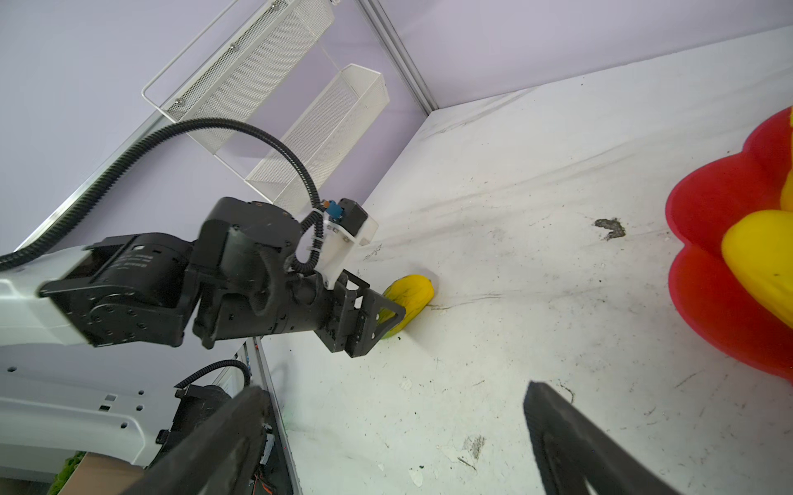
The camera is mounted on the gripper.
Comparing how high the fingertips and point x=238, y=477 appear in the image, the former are higher.
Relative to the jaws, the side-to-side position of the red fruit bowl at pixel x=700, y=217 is 9.4 in right.
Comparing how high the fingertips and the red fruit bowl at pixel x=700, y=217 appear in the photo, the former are lower.
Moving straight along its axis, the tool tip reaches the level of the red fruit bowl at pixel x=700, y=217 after 5.2 in.
